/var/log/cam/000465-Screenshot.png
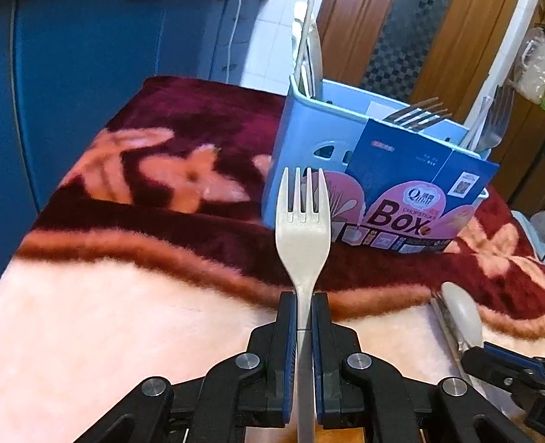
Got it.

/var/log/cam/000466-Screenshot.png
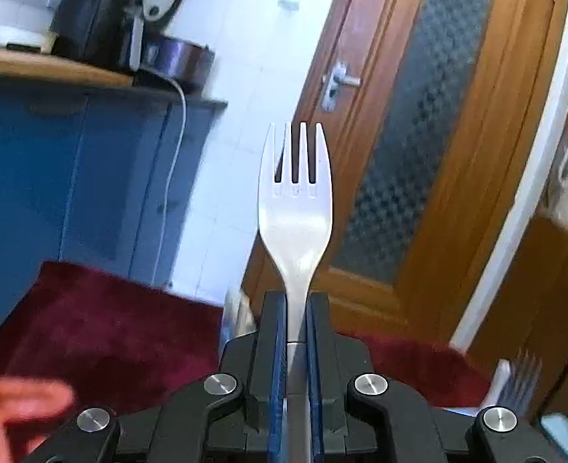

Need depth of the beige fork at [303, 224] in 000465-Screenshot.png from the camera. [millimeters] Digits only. 138
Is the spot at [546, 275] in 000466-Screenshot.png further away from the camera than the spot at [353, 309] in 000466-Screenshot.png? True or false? False
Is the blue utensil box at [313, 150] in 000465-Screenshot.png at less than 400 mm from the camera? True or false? True
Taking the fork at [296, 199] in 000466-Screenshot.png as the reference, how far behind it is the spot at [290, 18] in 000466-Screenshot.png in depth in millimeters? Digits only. 1202
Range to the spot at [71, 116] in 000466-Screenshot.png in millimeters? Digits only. 695
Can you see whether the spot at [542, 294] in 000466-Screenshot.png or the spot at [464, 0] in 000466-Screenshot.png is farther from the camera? spot at [464, 0] in 000466-Screenshot.png
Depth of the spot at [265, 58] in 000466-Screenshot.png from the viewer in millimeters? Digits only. 1394
